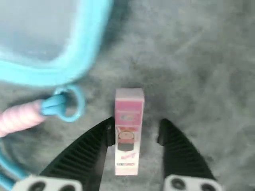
Which is nearer in depth, the point at (150,169) or the point at (41,17)?
Answer:
point at (41,17)
The point at (33,74) vs the point at (222,77): is the first one farther from the camera? (Y/N)
Answer:
N.
what depth is the small pink eraser at (128,127) at
Report lengths in mm. Leave out the unit.
Answer:
112
camera to the point at (181,166) distance pls
Report lengths in mm. Leave out the unit.
Answer:
86
I'd like the distance from the camera to the point at (96,82). Report lengths in mm. Leave out the unit.
Answer:
108
